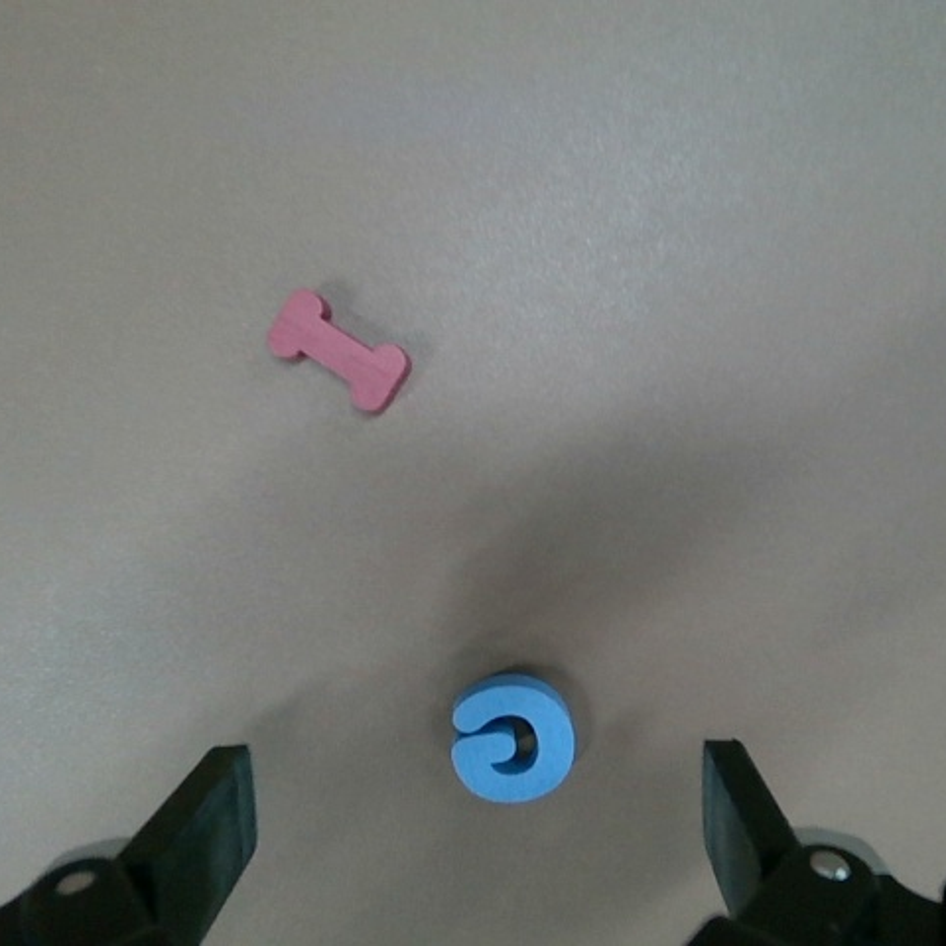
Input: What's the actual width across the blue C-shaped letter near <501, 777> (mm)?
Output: ~30 millimeters
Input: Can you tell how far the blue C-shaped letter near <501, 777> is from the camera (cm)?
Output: ~19.2 centimeters
